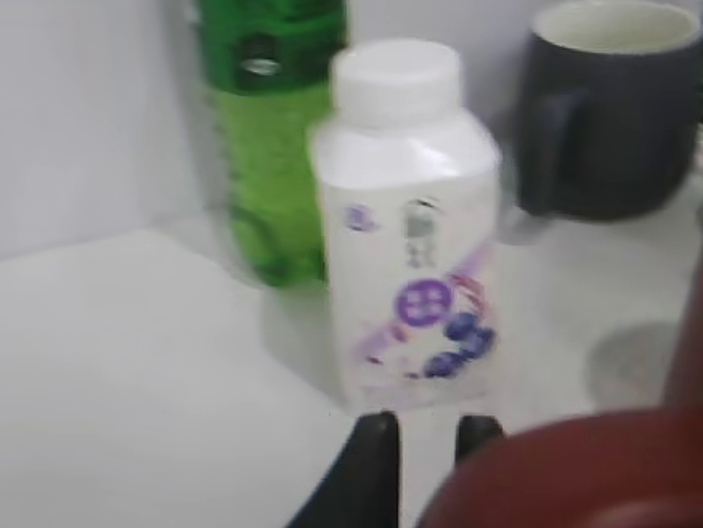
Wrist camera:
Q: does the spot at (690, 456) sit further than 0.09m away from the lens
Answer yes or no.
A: No
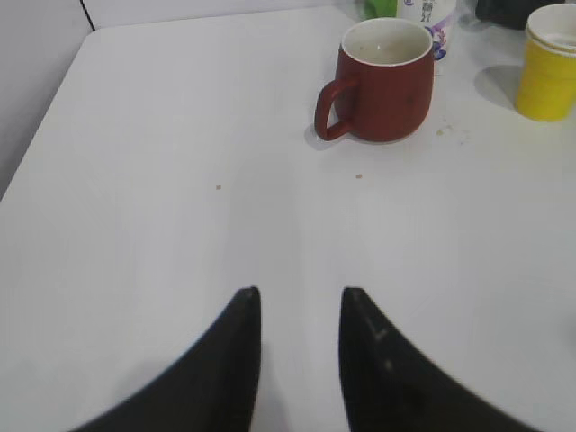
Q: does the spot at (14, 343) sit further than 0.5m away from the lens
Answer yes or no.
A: No
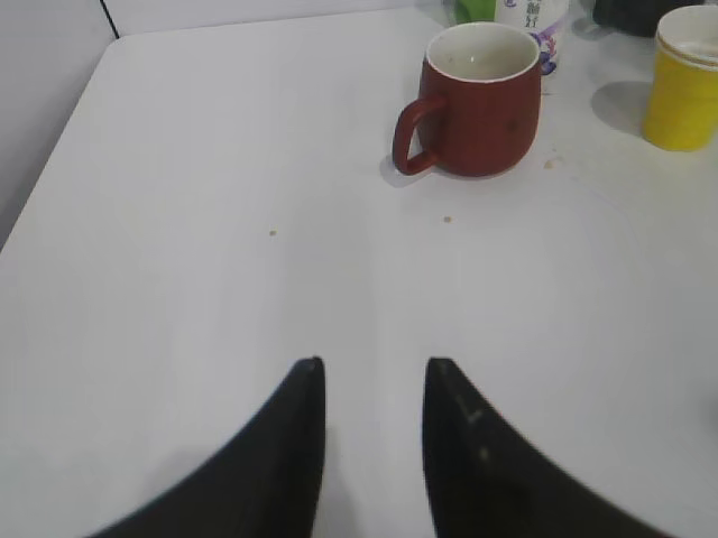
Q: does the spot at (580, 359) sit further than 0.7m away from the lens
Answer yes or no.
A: No
